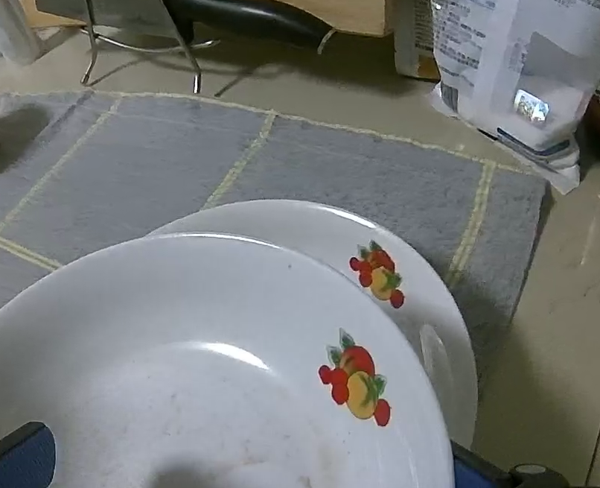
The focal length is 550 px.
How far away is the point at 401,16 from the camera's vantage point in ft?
1.099

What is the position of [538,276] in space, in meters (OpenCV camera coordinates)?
(0.113, 0.013, 0.245)

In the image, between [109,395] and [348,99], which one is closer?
[109,395]

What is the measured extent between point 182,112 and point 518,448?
0.310 metres

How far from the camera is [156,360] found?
0.554 feet

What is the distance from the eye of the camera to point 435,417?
0.380ft

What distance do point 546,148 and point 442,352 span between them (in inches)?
5.94

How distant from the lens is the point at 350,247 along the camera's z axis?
0.233 meters

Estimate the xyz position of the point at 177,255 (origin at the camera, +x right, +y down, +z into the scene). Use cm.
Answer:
(-3.8, 0.3, 16.8)

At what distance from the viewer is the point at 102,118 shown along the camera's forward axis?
1.342ft

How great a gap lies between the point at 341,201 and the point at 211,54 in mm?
219

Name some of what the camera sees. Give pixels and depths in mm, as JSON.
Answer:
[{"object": "bench", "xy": [573, 270], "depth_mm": 244}, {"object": "plate", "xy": [193, 411], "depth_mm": 157}, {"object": "grey mat", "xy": [141, 150], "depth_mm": 368}]

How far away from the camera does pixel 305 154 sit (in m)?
0.329

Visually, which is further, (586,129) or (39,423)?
(586,129)

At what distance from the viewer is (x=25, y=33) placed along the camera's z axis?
51.9cm

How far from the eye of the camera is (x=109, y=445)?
6.13 inches

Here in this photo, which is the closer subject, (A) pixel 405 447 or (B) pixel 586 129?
(A) pixel 405 447

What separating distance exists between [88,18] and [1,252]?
213 mm
